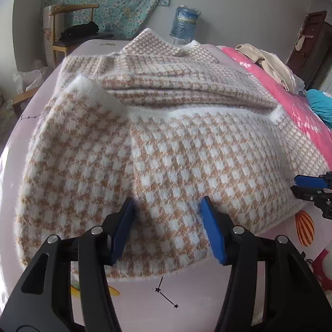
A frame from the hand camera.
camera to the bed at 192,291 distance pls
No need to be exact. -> About 0.10 meters
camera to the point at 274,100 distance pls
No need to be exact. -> About 0.27 meters
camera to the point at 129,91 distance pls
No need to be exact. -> About 0.19 meters
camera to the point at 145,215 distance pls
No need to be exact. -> About 0.11 meters
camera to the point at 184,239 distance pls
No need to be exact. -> About 0.11 meters
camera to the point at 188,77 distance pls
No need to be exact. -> About 0.22 meters
